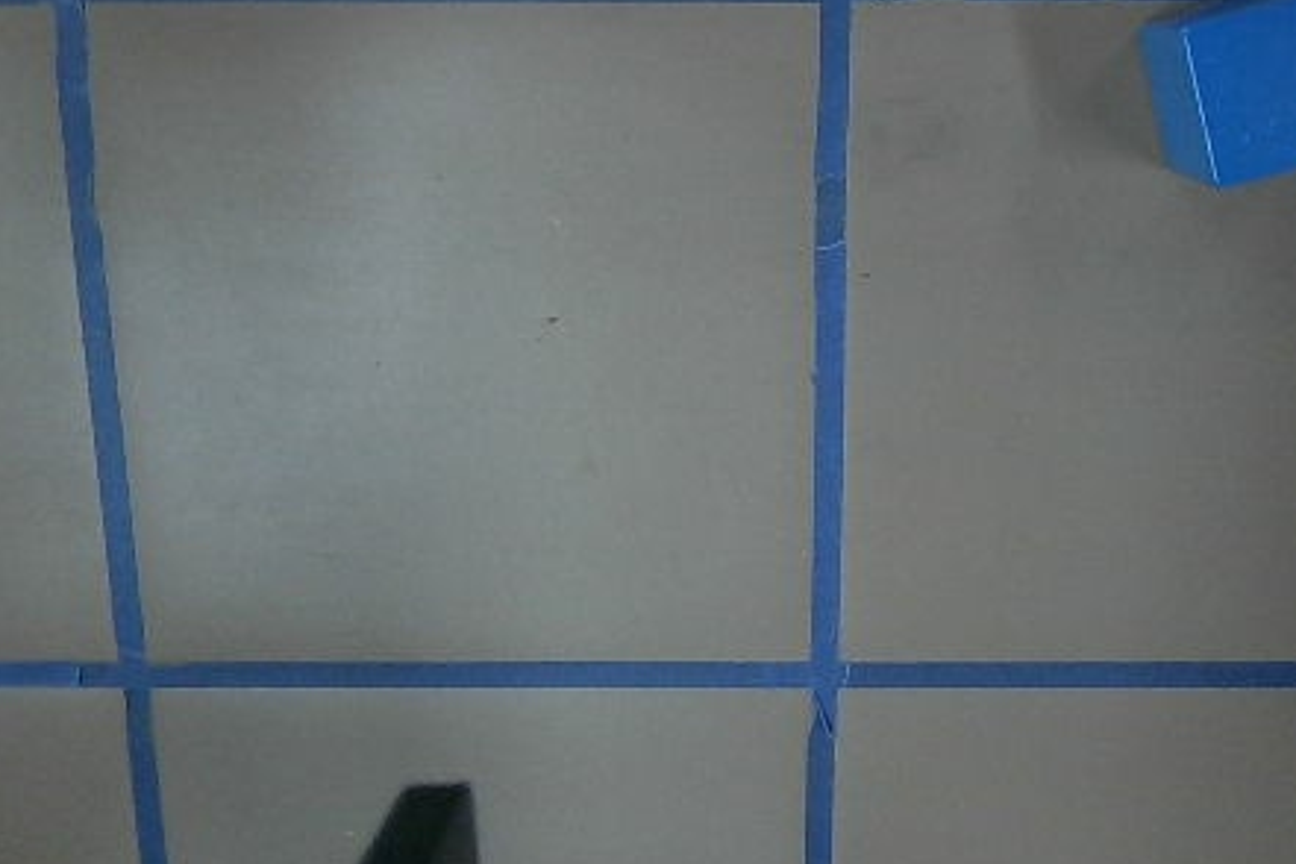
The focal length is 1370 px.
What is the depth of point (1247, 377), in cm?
46.7
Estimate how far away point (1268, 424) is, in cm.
47.0
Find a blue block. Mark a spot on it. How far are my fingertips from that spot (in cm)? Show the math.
Where the fingertips would meet: at (882, 806), depth ≈ 16.0 cm
Blue block: at (1262, 92), depth ≈ 39.5 cm
Ahead = object depth - fingertip depth = 39.5 - 16.0 = 23.5 cm
Right of the fingertips ≈ 12.7 cm
Down from the fingertips ≈ -12.2 cm
Straight-line distance = sqrt(ahead^2 + right^2 + down^2) = sqrt(23.5^2 + 12.7^2 + (-12.2)^2) = 29.4 cm
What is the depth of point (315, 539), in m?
0.478
